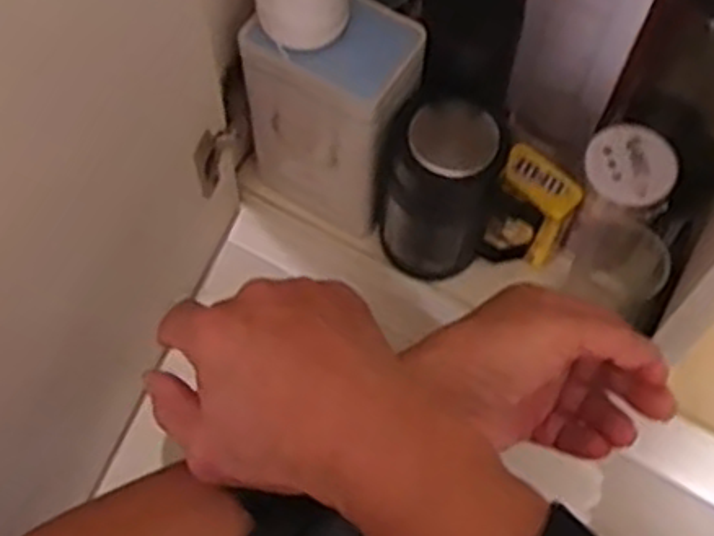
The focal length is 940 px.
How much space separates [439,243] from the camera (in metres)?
0.678

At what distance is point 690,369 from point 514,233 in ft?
0.576

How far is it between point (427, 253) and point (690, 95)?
0.777ft

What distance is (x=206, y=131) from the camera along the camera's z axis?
612mm

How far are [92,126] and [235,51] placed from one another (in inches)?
5.55

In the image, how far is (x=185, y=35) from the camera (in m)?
0.538

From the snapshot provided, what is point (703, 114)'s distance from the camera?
71.9 centimetres

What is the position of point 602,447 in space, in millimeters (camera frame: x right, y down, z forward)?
(121, 88, 468)

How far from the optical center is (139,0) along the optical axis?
478 millimetres

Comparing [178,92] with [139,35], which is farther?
[178,92]

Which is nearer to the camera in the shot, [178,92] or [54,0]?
[54,0]

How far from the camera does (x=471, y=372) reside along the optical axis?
0.421 meters

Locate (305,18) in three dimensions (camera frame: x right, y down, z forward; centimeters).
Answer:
(-3.0, -14.8, 55.0)

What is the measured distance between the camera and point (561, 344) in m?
0.433

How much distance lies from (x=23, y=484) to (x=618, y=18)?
0.450m

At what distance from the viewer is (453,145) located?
60.3cm

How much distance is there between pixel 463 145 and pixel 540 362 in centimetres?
21.4

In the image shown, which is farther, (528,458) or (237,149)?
(528,458)

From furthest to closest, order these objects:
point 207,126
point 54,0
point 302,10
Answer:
point 207,126 > point 302,10 > point 54,0

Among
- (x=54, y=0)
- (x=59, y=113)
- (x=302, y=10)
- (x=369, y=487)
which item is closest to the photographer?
(x=369, y=487)

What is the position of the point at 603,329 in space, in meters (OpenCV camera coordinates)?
(0.114, 0.029, 0.439)

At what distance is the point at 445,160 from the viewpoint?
1.956ft

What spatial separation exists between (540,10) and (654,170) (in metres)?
0.130
